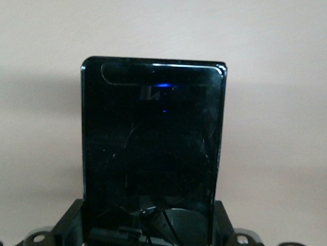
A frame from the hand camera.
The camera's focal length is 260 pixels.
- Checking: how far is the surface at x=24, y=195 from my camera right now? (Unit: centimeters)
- Its depth is about 23.8 centimeters.
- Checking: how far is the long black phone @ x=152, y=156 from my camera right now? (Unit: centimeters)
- Its depth is about 14.3 centimeters.
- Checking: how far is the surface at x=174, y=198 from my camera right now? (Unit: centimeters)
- Its depth is about 14.6 centimeters.
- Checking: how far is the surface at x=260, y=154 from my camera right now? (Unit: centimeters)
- Its depth is about 23.6 centimeters.
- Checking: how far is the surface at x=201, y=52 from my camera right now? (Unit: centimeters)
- Its depth is about 21.6 centimeters.
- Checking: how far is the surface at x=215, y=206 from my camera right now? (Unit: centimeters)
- Its depth is about 14.2 centimeters.
